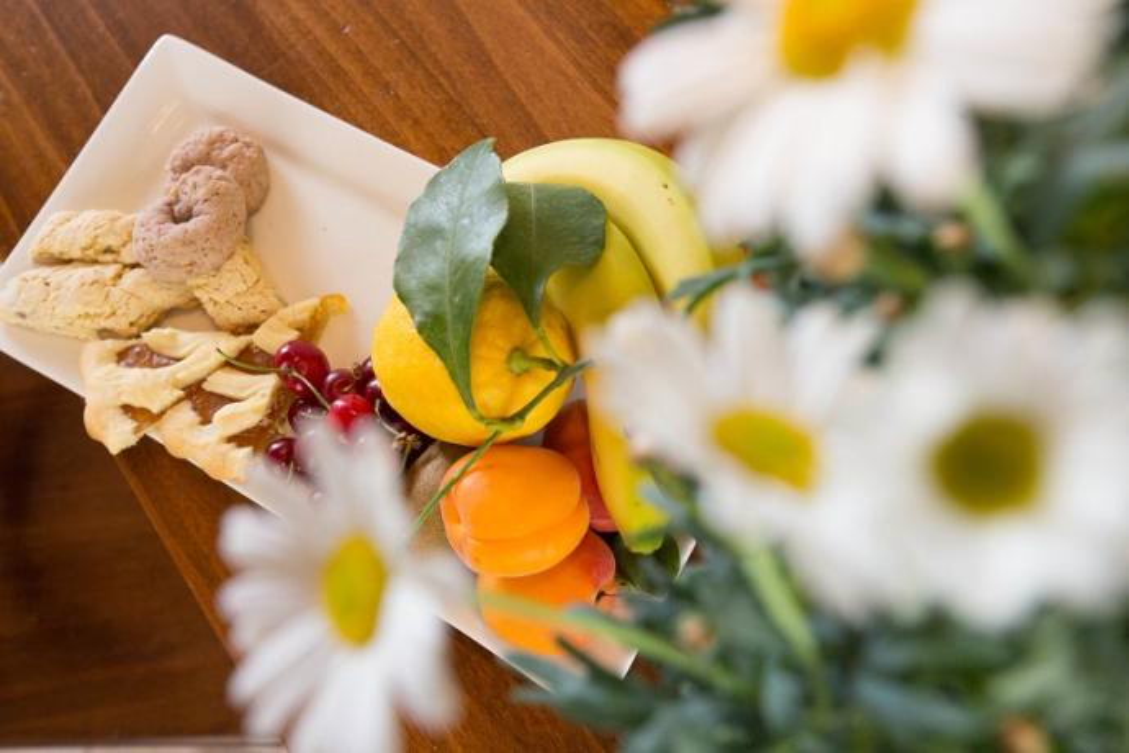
The banana bunch at <620, 280> sits 25 inches from the camera.
Along the depth axis, the round cookie at <192, 226> lies beyond the apricot fruit at <514, 511> by 4 inches.
The estimated distance from the banana bunch at <620, 280> to the point at <346, 647> is 10 inches.
For the yellow lemon at <488, 369> versus the shortbread biscuit at <85, 238>, the deeper object is the shortbread biscuit.
